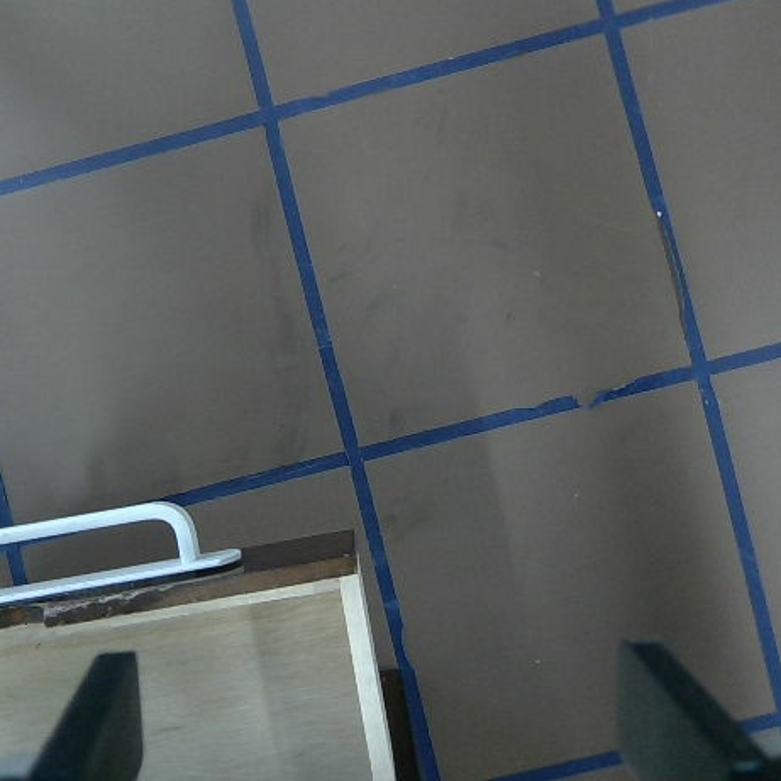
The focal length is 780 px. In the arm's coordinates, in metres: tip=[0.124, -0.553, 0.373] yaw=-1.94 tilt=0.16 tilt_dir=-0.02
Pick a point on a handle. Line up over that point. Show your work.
Handle: at (160, 510)
Where the gripper would land: (365, 488)
Offset right in the image ≈ -0.100 m
Offset up in the image ≈ 0.006 m (as if seen from straight overhead; perspective puts the point's pixel below the landing spot)
Image right, in the arm's axes = (cos(yaw), sin(yaw)) = (cos(-1.94), sin(-1.94)) = (-0.361, -0.933)
Image up, in the arm's axes = (-sin(yaw), cos(yaw)) = (0.933, -0.361)
Move = offset right × image right + offset up × image up = -0.100 × (-0.361, -0.933) + 0.006 × (0.933, -0.361) = (0.042, 0.091) m
Target = tip + move = (0.124, -0.553) + (0.042, 0.091) = (0.166, -0.462) m
Length of the move = √(0.042² + 0.091²) = 0.100 m
Already lined up (within 0.02 m)? 0.100 ≥ 0.02, so no
